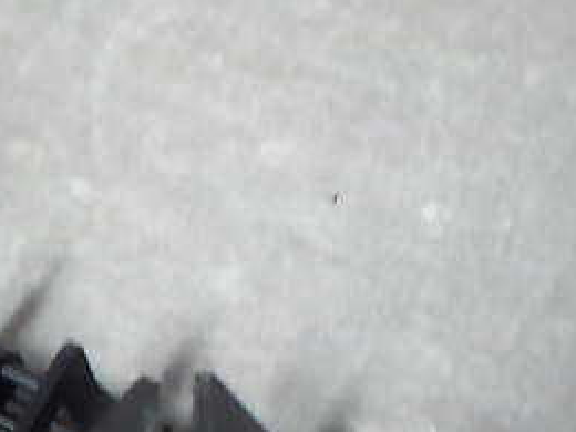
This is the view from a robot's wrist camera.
camera to pixel 297,410 distance pls
(in cm)
Answer:
36.7 cm
Depth to pixel 510,258, please. (in cm)
Answer:
40.4 cm
how far behind pixel 324,391, depth-wise, is pixel 140,125? (in cm)
Answer:
5.7 cm
Pixel 182,326 — depth? (in cm)
Answer:
38.1 cm
I want to know how far pixel 433,311 is from pixel 324,391. (in cm)
Answer:
5.3 cm
Checking: how far is pixel 510,258 from pixel 297,410? (in cm)
Answer:
10.5 cm
Tell me the distance from the viewpoint to pixel 36,368. (in cm)
Answer:
36.9 cm
